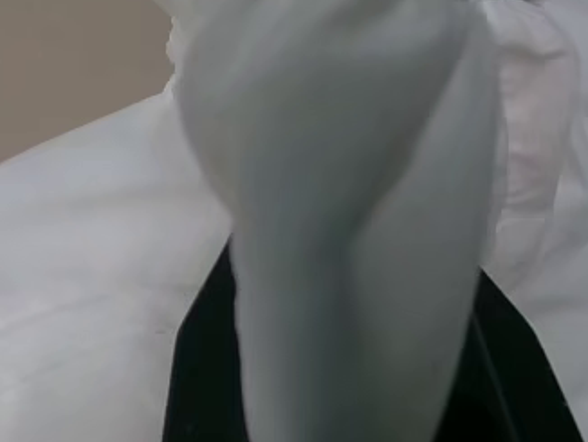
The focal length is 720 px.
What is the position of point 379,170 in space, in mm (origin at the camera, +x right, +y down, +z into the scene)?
(8, -5, 67)

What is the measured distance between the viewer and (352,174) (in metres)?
0.07

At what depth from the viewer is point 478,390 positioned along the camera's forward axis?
71mm

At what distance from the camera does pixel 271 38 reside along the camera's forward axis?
63mm

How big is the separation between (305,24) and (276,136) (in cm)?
1.0

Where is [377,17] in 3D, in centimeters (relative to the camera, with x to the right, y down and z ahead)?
(0.8, -1.9, 6.5)

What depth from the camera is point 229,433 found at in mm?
65

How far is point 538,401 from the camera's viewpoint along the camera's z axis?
0.226 ft

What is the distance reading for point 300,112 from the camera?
0.06 metres

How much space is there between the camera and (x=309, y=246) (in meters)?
0.07

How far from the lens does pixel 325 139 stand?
6.5cm

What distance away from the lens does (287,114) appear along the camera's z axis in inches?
2.52

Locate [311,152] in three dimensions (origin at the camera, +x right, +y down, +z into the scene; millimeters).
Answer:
(1, -6, 65)
